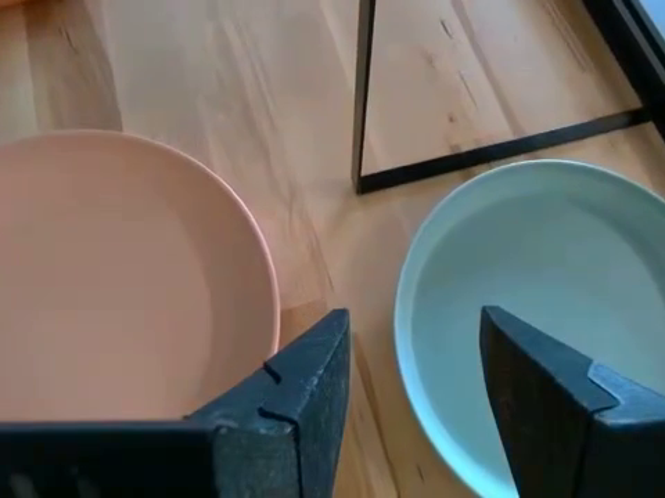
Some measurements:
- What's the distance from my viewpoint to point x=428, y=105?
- It's 27.7 centimeters away.
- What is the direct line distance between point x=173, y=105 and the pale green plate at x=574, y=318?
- roughly 25.9 centimeters
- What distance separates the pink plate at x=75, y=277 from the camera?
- The pink plate at x=75, y=277 sits about 24.0 centimeters away.
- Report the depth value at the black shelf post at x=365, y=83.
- Estimated at 17.5 centimeters.
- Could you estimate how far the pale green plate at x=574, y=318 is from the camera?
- I'd say 23.3 centimeters.
